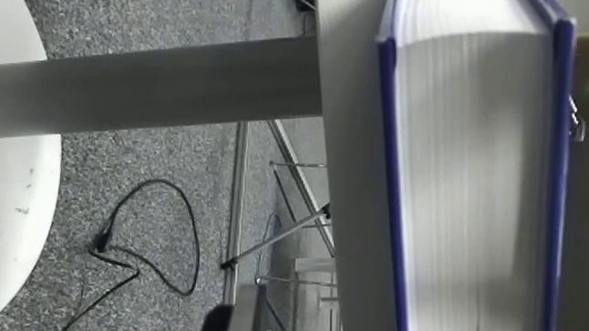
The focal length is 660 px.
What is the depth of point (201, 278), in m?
1.736
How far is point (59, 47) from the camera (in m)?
1.181
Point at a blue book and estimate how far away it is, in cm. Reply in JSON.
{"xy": [477, 37], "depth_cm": 12.3}
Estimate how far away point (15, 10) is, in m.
0.917
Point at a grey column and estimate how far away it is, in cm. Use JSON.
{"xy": [250, 81], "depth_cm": 72.2}
